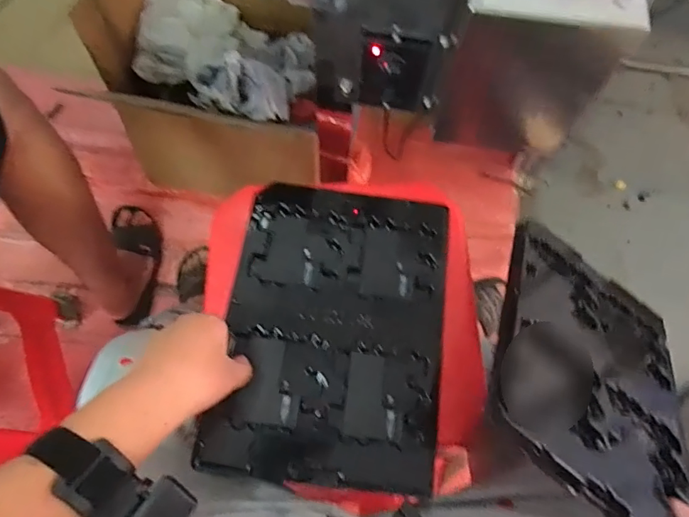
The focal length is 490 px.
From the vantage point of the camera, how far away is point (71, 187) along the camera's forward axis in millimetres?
810

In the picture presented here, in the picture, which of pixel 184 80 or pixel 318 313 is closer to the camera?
pixel 318 313

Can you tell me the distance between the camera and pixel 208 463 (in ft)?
1.449

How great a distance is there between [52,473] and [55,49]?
160.0cm

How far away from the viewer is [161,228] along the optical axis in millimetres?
1117

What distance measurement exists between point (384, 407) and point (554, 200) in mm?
919

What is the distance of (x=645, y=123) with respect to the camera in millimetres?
1232

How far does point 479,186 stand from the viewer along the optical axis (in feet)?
3.716

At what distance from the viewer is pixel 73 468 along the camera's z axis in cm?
29.1

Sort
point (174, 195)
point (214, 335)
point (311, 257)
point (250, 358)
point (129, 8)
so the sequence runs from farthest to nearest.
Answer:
point (174, 195), point (129, 8), point (311, 257), point (250, 358), point (214, 335)

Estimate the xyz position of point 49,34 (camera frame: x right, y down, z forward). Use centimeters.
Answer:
(-89.4, -68.0, 146.2)

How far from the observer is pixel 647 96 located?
122.5 centimetres

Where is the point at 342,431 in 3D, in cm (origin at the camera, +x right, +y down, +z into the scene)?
(-0.2, 15.9, 46.2)

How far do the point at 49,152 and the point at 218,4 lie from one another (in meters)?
0.427

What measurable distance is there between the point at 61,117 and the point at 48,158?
0.584 meters

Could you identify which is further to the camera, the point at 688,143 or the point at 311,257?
the point at 688,143

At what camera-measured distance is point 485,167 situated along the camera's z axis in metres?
1.120

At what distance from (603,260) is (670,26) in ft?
2.140

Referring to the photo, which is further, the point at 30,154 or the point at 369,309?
the point at 30,154

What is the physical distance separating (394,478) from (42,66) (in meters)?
1.622

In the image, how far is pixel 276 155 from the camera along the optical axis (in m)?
0.879

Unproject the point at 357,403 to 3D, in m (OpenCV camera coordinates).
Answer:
(0.013, 0.137, 0.471)

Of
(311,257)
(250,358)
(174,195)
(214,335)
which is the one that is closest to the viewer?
(214,335)
